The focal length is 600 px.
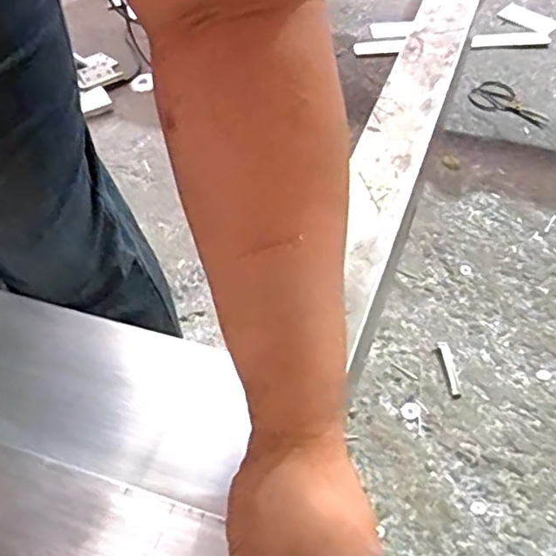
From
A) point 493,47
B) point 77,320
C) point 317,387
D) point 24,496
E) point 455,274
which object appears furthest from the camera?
point 493,47

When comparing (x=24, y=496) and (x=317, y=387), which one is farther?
(x=24, y=496)

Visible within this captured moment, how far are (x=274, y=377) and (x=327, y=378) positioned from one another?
26 mm

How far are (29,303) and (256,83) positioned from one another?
270 mm

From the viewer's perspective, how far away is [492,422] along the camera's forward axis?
0.929 meters

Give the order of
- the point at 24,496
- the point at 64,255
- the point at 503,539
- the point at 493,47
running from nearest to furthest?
the point at 24,496 < the point at 64,255 < the point at 503,539 < the point at 493,47

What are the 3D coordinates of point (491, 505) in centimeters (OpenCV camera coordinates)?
(30.0, 31.7, 86.3)

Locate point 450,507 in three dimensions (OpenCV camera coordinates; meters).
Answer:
(0.242, 0.320, 0.863)

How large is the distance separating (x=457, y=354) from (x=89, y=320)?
28.25 inches

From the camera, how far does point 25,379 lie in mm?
418

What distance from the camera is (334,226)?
0.299 m

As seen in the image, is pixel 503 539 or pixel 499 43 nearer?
pixel 503 539

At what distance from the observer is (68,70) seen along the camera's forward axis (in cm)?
49.7

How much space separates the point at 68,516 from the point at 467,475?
676 mm

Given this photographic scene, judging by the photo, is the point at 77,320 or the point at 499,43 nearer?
the point at 77,320

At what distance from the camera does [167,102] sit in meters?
0.292

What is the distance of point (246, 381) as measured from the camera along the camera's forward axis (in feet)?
1.034

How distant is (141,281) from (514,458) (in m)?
0.606

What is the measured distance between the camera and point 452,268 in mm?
1098

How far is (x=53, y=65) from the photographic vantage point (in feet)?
1.554

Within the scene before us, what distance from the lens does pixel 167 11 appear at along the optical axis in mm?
266

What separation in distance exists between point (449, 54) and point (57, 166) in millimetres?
532

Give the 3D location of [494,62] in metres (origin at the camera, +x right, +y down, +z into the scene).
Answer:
(0.551, -0.549, 1.479)
